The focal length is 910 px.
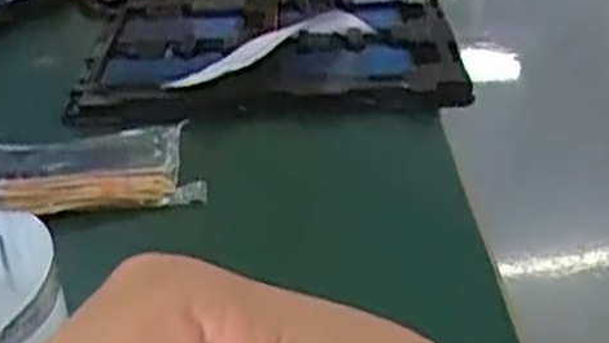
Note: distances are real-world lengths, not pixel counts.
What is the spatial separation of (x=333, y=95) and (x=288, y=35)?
0.267 feet

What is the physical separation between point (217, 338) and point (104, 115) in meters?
0.446

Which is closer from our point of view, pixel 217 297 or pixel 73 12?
pixel 217 297

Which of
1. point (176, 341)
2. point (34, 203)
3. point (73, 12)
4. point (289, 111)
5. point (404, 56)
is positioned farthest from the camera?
point (73, 12)

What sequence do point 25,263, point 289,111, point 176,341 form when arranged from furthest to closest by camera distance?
point 289,111
point 25,263
point 176,341

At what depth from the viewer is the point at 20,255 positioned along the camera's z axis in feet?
1.068

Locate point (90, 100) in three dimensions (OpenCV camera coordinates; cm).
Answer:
(-13.8, -4.6, 58.5)

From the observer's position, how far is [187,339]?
150 millimetres

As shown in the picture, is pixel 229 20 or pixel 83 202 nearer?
pixel 83 202

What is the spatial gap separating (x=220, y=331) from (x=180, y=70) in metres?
0.486

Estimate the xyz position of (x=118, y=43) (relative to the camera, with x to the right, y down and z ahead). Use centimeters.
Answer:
(-14.3, -9.9, 70.1)

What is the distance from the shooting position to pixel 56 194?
49.0 centimetres

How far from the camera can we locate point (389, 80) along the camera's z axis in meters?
0.593

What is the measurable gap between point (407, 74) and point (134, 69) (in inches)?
7.52

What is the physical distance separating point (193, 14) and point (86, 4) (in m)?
0.114

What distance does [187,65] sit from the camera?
2.079ft

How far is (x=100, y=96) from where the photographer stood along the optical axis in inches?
23.14

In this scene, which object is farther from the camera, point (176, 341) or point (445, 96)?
point (445, 96)

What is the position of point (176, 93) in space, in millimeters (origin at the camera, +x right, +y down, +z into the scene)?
(-83, -51, 595)

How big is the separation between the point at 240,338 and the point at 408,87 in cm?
44.6

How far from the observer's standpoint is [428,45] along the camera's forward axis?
628mm

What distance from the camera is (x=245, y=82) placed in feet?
1.976

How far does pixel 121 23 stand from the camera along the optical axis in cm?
72.1
